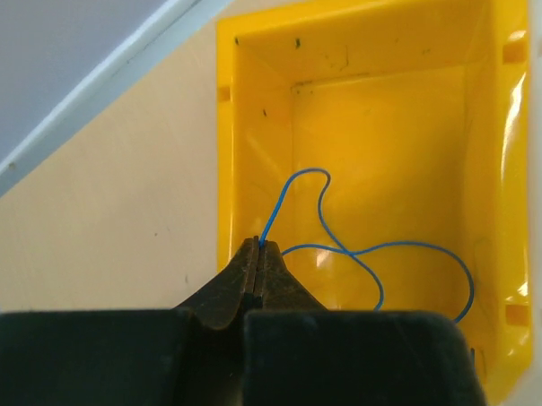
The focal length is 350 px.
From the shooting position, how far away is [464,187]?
181mm

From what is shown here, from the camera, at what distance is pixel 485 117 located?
0.134m

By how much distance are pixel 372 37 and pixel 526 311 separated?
12.3 cm

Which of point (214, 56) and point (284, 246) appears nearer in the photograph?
point (284, 246)

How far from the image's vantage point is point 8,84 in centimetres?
26.8

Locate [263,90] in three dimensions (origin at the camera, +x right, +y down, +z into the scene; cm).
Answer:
(-0.4, -5.8, 18.2)

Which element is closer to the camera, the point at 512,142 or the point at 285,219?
the point at 512,142

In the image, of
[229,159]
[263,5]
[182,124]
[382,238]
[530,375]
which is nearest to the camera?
[530,375]

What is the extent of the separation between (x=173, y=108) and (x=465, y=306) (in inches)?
9.00

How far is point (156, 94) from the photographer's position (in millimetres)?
271

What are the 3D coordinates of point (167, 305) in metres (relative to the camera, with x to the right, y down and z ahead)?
(-0.079, 0.078, 0.267)

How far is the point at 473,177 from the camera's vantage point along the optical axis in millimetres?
161

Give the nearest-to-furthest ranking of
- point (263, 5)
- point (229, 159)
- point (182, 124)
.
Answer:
point (229, 159) → point (263, 5) → point (182, 124)

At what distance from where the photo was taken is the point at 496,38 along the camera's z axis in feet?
0.383

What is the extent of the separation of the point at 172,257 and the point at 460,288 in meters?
0.193

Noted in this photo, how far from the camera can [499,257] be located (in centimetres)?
11.8

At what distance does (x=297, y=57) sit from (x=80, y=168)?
224 millimetres

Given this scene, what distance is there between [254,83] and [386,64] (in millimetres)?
70

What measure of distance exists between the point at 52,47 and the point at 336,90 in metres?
0.209

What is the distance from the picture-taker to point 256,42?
16.1cm

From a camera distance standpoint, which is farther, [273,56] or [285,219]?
[285,219]

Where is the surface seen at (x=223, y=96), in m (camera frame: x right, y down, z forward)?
(-0.021, -0.048, 0.159)

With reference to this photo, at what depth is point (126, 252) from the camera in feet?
0.929
